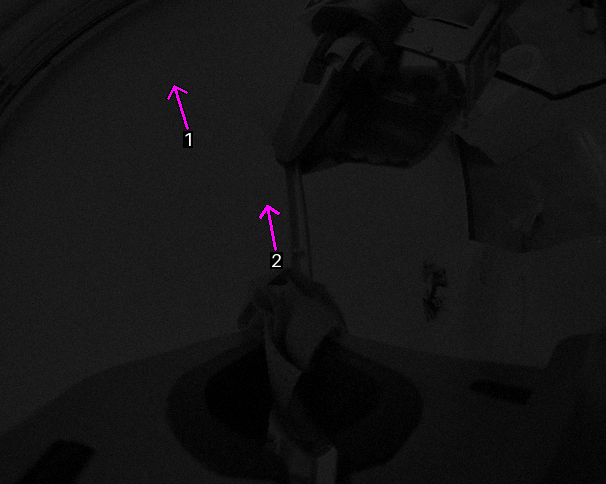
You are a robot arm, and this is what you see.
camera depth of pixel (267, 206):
63.7 cm
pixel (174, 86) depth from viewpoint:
58.3 cm
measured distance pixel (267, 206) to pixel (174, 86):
65.4 cm
